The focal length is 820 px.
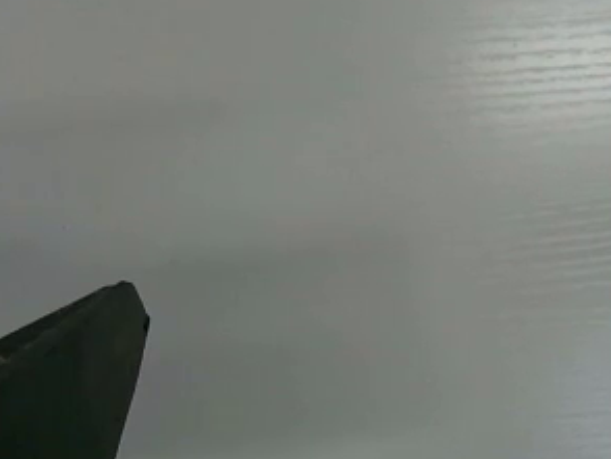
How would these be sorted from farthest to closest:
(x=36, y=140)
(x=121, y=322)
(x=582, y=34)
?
1. (x=36, y=140)
2. (x=582, y=34)
3. (x=121, y=322)

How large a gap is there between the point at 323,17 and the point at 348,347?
0.121 m

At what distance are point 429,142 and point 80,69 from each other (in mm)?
127

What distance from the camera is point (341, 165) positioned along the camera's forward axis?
298 millimetres

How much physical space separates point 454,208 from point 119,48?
0.133 meters

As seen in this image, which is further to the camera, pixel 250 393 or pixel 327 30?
pixel 250 393

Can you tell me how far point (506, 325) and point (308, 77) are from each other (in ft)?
0.384

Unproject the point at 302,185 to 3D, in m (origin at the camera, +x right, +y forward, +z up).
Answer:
(0.000, 0.300, 0.016)

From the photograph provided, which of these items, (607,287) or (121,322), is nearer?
(121,322)

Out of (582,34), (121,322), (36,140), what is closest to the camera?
(121,322)

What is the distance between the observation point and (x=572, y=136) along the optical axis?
289 mm

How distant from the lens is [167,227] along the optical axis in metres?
0.306

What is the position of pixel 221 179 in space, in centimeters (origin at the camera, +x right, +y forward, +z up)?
(-3.0, 30.2, 1.8)

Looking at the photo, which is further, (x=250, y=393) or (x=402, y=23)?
(x=250, y=393)

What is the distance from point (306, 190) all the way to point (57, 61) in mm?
99

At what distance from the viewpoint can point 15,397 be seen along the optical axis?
10.9cm

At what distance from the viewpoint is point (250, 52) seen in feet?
0.967

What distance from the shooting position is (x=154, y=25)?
0.296m

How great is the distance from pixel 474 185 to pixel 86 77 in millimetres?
145

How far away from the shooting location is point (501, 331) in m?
0.301

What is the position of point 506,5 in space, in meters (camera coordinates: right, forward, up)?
(0.072, 0.285, 0.081)

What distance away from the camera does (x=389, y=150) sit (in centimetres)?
29.5

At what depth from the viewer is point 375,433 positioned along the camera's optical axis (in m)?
0.310
